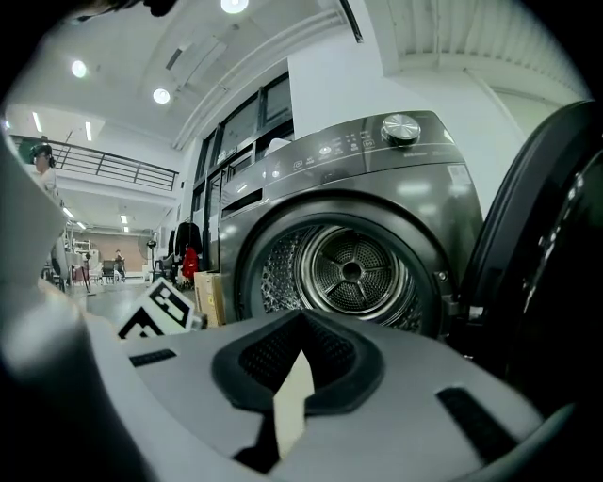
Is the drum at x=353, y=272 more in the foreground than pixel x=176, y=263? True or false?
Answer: True.
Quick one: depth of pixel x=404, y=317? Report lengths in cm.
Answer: 48.7cm.
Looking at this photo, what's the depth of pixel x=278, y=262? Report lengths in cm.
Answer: 66.3cm.
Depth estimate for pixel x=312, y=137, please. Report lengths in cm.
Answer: 25.3cm.
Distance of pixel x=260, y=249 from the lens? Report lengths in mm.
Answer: 319mm.
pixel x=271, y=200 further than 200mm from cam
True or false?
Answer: True.
